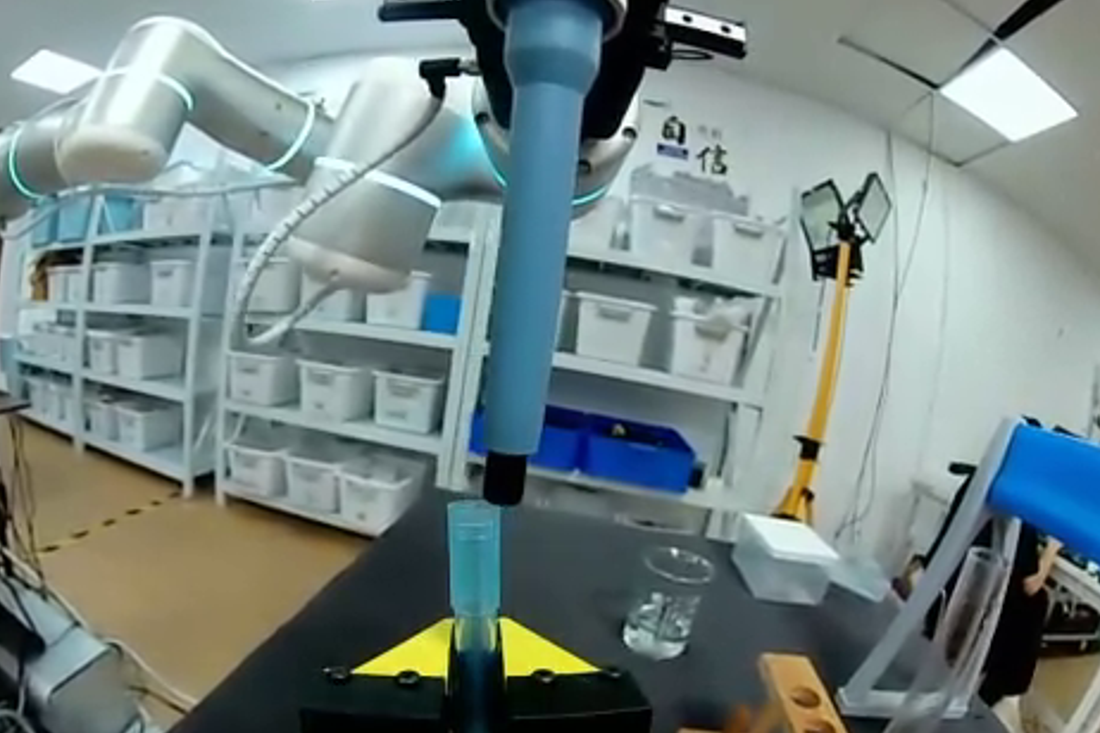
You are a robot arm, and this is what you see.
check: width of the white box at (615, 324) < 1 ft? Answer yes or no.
Yes
